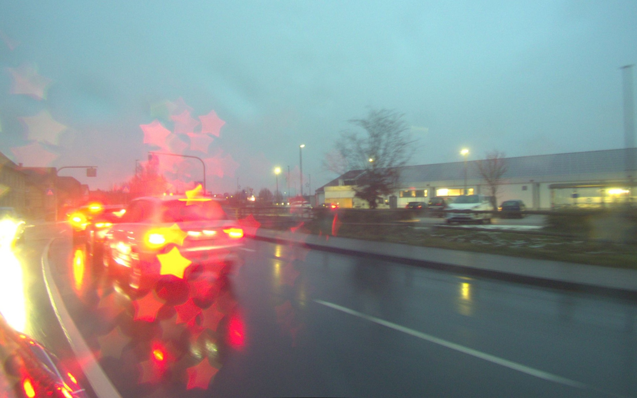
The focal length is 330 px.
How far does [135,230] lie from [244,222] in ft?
6.08

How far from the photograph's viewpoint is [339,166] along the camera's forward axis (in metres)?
21.3

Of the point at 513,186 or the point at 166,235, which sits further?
the point at 513,186

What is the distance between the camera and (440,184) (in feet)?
149

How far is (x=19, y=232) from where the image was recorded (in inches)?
545

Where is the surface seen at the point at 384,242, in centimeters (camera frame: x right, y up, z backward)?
(244, -151, -1140)

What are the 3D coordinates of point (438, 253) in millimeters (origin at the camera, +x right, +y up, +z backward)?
(3604, -1558, -9584)

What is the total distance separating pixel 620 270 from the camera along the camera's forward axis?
6665 mm

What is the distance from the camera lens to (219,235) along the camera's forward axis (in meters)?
5.77

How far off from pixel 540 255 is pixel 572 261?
622 millimetres

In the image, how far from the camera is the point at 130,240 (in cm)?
587

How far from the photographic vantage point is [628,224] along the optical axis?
11.9 metres

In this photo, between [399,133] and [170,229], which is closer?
[170,229]

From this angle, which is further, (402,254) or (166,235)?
(402,254)

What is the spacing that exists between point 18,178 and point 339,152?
55.3m

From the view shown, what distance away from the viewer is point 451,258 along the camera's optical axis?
842cm

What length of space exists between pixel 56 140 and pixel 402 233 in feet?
120

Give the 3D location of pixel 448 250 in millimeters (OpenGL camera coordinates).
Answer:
(3915, -1496, -9621)

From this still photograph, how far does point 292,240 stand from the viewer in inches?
509

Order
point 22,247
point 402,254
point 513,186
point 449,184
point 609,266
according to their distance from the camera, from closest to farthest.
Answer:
point 609,266
point 402,254
point 22,247
point 513,186
point 449,184

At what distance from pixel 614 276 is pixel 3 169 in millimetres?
57449

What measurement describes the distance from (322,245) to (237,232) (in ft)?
18.5

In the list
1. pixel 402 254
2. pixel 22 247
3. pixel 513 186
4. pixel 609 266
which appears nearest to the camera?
pixel 609 266
